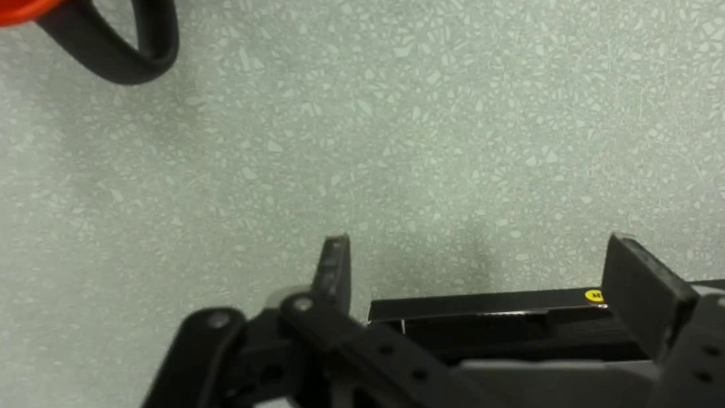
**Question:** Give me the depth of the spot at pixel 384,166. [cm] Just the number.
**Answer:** 24.0

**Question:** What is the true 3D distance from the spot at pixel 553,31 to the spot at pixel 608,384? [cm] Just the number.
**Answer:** 15.4

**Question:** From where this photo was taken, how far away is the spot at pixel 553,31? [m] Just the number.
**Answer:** 0.196

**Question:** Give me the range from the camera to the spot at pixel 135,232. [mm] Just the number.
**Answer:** 278

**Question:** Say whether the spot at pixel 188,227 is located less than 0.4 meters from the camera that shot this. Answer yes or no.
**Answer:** yes

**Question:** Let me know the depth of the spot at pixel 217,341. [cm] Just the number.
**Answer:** 10.2

